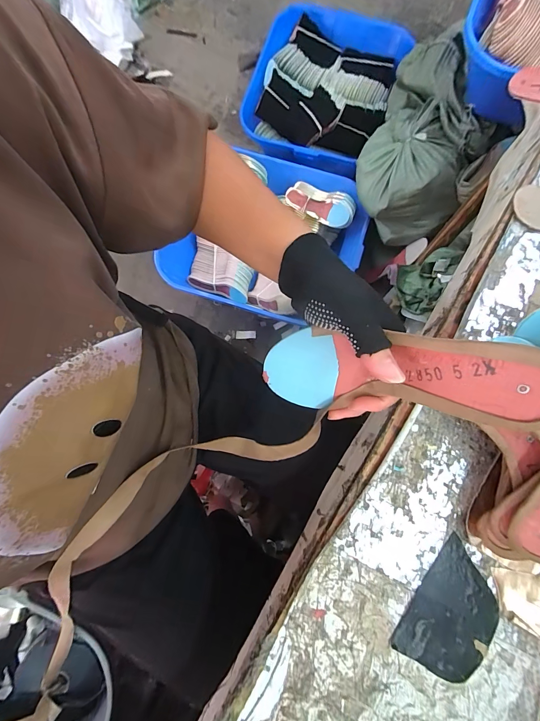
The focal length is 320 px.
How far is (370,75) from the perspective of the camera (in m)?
1.217

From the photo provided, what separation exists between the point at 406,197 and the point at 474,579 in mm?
916

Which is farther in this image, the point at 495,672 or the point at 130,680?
the point at 130,680

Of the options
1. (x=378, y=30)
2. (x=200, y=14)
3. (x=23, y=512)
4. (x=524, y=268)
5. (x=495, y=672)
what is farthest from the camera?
(x=200, y=14)

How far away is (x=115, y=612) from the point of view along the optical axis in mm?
385

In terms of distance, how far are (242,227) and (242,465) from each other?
31.7 centimetres

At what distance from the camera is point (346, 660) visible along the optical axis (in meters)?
0.273

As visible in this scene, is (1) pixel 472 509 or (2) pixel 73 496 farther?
(1) pixel 472 509

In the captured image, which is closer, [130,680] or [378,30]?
[130,680]

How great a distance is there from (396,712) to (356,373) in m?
0.312

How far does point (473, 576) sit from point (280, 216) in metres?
0.385

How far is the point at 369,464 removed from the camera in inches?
12.42

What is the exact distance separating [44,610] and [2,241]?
63.1cm

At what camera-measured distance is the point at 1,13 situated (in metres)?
0.174

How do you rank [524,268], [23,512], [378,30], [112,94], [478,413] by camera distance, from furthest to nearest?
[378,30] > [524,268] > [112,94] > [23,512] > [478,413]

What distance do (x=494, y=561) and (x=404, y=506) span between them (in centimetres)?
10.0

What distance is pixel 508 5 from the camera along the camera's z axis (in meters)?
0.642

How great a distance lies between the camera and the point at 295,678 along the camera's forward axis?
269 mm

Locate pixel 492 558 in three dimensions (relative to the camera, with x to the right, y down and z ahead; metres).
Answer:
(0.219, 0.196, 0.291)

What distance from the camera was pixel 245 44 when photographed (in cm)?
147.2

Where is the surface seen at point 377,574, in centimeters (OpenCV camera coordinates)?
(10.5, 20.7, 28.9)

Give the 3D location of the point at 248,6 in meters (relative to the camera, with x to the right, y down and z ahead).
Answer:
(-0.085, -1.518, 1.463)

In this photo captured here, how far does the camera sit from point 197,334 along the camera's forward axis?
0.500 m
